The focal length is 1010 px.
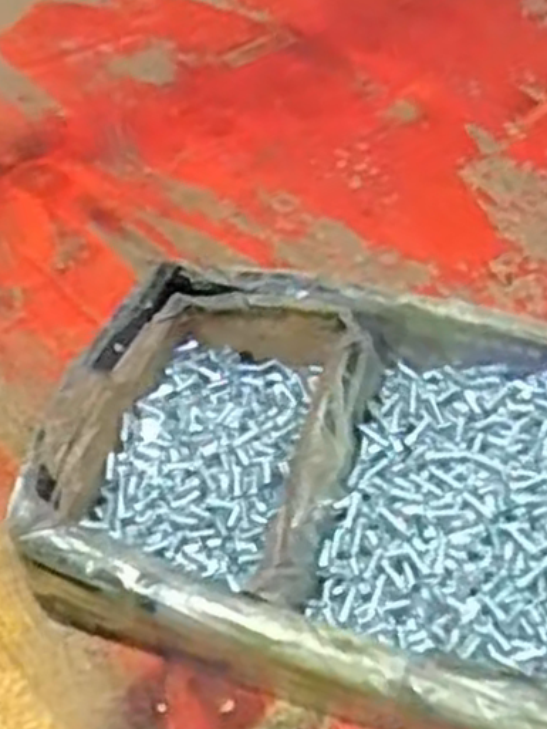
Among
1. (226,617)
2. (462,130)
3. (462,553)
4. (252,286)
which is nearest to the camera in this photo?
(226,617)

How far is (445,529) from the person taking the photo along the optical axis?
42.6 centimetres

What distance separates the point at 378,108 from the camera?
0.649m

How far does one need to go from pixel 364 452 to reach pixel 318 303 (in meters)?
0.075

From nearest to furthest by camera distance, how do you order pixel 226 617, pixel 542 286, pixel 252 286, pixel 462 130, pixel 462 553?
pixel 226 617
pixel 462 553
pixel 252 286
pixel 542 286
pixel 462 130

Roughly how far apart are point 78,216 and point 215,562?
0.256m

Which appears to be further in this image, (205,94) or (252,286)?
(205,94)

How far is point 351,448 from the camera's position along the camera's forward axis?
44.4cm

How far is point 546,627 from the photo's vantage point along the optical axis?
0.392m

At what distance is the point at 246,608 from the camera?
0.376 metres

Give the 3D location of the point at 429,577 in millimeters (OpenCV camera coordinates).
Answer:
(63, 86, 414)

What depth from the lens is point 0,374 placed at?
518mm

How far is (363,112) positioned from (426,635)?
1.204 ft

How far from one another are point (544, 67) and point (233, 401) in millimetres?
356

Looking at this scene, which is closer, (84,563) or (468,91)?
(84,563)

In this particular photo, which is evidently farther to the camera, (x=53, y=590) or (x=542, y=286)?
(x=542, y=286)

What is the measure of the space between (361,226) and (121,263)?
14.0 cm

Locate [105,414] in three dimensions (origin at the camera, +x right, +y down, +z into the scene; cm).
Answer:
(-7.4, 2.2, 44.3)

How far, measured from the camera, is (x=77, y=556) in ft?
1.263

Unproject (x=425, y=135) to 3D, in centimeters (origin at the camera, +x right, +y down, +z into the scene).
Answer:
(9.6, -14.4, 63.1)

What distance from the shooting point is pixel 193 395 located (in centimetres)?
48.1

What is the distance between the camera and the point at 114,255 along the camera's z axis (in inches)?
22.57

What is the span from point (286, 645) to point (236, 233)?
278 mm
